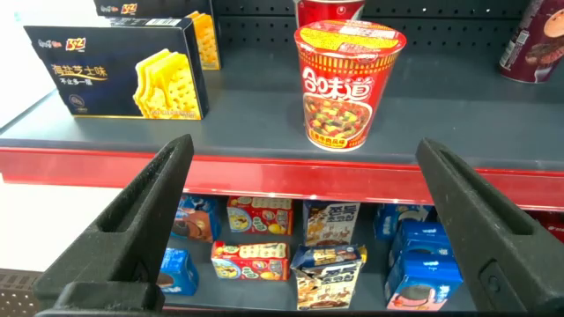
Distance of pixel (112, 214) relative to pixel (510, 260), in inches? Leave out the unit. 4.3
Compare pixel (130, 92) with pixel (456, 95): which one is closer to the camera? pixel (130, 92)
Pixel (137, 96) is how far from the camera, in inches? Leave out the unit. 12.3
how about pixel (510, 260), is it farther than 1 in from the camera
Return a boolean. true
